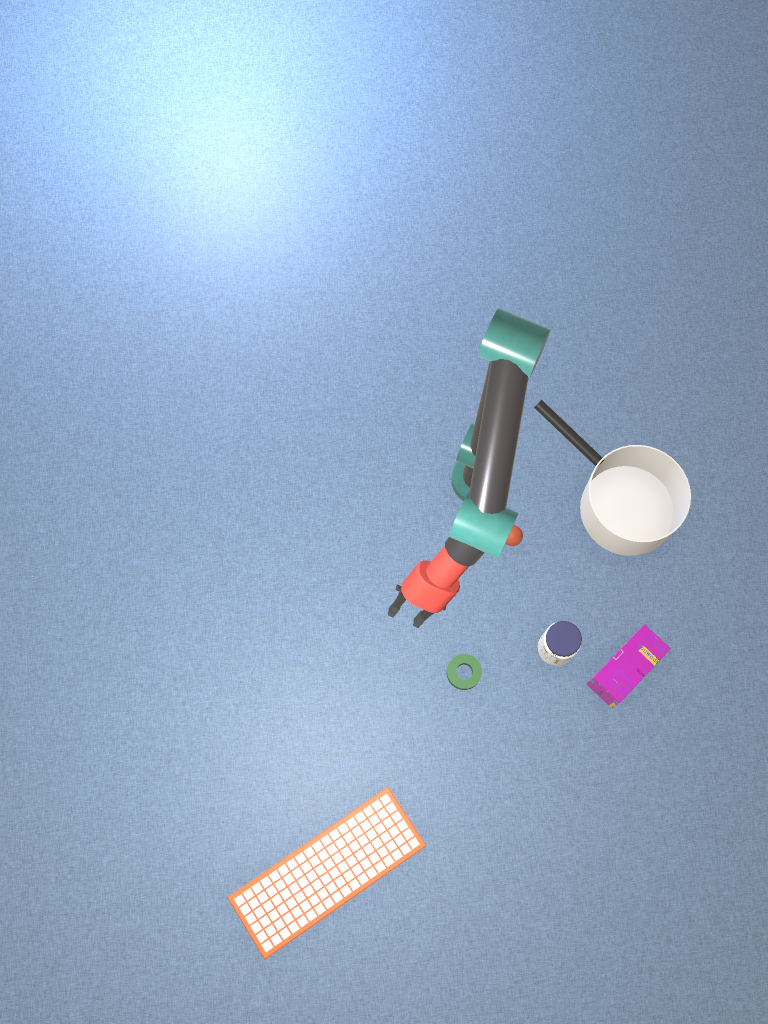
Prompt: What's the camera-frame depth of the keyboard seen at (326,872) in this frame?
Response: The keyboard seen at (326,872) sits 7.1 feet from the camera.

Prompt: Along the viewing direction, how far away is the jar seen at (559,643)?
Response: Relative to the camera, the jar seen at (559,643) sits at a depth of 7.2 feet.

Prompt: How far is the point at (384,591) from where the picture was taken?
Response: From the viewpoint of this photo, the point at (384,591) is 7.6 feet away.

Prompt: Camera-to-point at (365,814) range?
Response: In this image, the depth of the point at (365,814) is roughly 7.2 feet.

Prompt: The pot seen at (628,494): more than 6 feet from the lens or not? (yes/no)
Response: Yes.

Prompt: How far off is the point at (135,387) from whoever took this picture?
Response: The camera sees the point at (135,387) at a depth of 8.0 feet.

